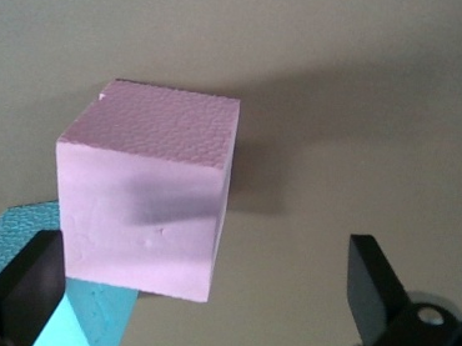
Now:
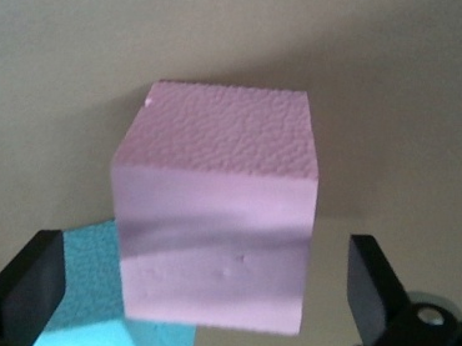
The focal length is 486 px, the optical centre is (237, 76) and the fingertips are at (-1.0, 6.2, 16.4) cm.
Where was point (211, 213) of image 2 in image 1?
[137, 190]
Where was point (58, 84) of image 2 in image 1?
[29, 75]
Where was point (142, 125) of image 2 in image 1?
[91, 114]
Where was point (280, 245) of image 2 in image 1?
[192, 222]
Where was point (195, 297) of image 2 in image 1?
[121, 262]
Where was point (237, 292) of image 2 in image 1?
[157, 260]
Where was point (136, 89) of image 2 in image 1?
[95, 84]
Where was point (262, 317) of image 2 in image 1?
[177, 283]
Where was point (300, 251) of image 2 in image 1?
[208, 228]
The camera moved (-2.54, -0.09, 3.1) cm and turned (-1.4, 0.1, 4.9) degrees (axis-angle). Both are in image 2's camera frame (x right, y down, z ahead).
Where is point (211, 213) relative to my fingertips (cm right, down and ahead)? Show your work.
In image 1: (137, 190)
Lens distortion: small
Without the rotation = (137, 190) rotated by (1.4, -0.1, -4.9) degrees = (146, 186)
Shift in x = 146 - 211 = -65 px
Pixels from centre = 146 - 237 = -91 px
Depth = (focal length * move right - pixels from centre * move ahead) / shift = (486 * (-2.54) - (-91) * 3.1) / (-65) = (-1234.44 - (-282.1)) / (-65) = -952.34 / (-65) = 14.7 cm
Right of the camera = (x - centre x) * depth / focal length = (211 - 237) * 14.7 / 486 = -0.8 cm
Down from the camera = (y - centre y) * depth / focal length = (213 - 76) * 14.7 / 486 = 4.1 cm
Offset = (right, down, depth) - fingertips = (-0.8, 4.1, 14.7) - (-1.0, 6.2, 16.4) = (0.2, -2.1, -1.7) cm
Between the fingers? no
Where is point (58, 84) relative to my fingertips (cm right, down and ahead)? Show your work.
In image 1: (29, 75)
Lens distortion: small
Without the rotation = (29, 75) rotated by (1.4, -0.1, -4.9) degrees = (28, 81)
Shift in x = 28 - 58 = -30 px
Pixels from centre = 28 - 237 = -209 px
Depth = (focal length * move right - pixels from centre * move ahead) / shift = (486 * (-2.54) - (-209) * 3.1) / (-30) = (-1234.44 - (-647.9)) / (-30) = -586.54 / (-30) = 19.6 cm
Right of the camera = (x - centre x) * depth / focal length = (58 - 237) * 19.6 / 486 = -7.2 cm
Down from the camera = (y - centre y) * depth / focal length = (84 - 76) * 19.6 / 486 = 0.3 cm
Offset = (right, down, depth) - fingertips = (-7.2, 0.3, 19.6) - (-1.0, 6.2, 16.4) = (-6.2, -5.9, 3.2) cm
Between the fingers? no
